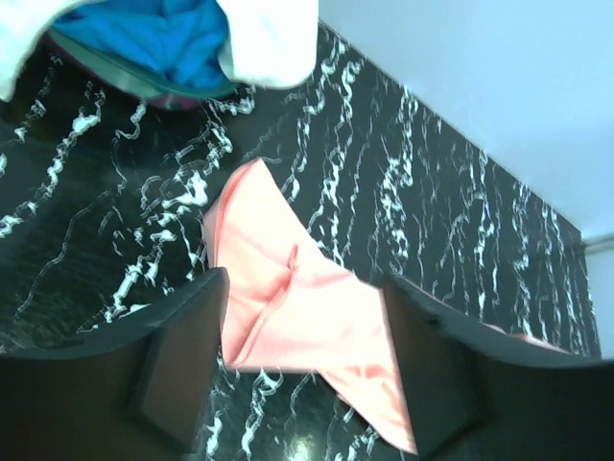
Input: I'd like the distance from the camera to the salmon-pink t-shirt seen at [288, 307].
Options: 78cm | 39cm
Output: 39cm
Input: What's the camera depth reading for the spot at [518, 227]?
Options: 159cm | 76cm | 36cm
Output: 76cm
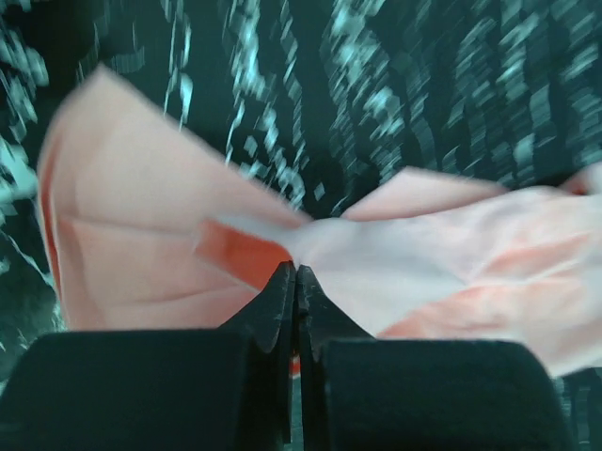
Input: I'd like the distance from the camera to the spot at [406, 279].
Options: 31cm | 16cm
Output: 31cm
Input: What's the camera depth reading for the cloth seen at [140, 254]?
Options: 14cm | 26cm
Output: 26cm
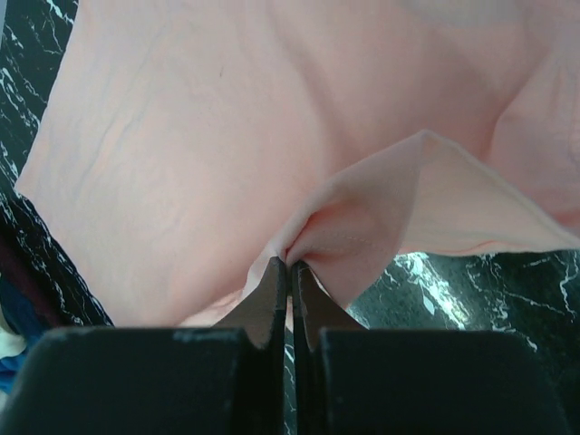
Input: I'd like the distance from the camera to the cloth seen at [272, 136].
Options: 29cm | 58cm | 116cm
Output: 29cm
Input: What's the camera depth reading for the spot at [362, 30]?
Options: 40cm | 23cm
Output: 23cm
